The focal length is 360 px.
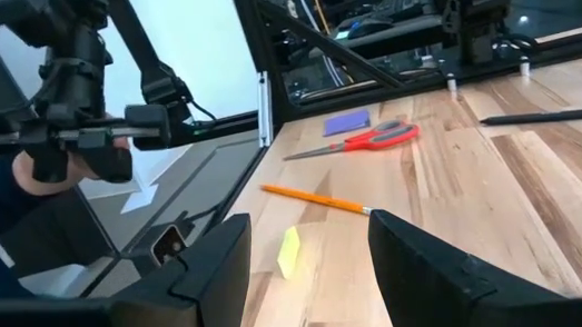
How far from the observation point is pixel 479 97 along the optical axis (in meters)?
0.544

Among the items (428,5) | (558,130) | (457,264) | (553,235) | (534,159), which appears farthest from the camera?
(428,5)

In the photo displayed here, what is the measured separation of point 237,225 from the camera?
0.093 m

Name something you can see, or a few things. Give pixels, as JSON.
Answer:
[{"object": "control handle", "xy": [63, 145]}]

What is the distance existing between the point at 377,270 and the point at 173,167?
3366 mm

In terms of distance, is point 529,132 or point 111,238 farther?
point 111,238

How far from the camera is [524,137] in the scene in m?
0.406

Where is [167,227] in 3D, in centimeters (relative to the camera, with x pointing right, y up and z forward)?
(-11.9, -6.1, 34.3)

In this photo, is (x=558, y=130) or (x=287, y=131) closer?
(x=558, y=130)

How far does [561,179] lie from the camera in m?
0.324

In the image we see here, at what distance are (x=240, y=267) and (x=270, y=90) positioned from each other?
624 millimetres

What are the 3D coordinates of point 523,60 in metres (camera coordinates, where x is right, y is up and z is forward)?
(0.360, 0.160, 0.565)

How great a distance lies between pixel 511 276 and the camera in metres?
0.066

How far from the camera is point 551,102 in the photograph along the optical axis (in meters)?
0.461

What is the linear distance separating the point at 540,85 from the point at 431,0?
52.4 cm

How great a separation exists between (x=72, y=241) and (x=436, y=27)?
2088 mm

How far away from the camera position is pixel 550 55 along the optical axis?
574mm

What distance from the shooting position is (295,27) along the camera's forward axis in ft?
2.063
